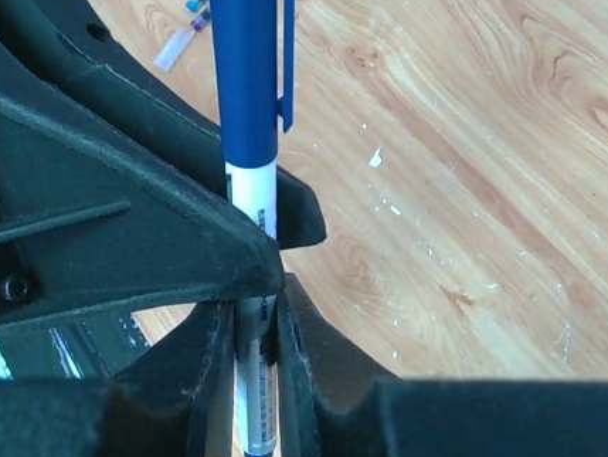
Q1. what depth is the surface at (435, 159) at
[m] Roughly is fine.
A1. 0.40

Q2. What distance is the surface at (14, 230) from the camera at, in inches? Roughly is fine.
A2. 5

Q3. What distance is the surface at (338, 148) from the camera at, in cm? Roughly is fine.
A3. 42

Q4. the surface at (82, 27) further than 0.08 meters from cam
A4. yes

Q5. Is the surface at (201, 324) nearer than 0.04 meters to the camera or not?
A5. no

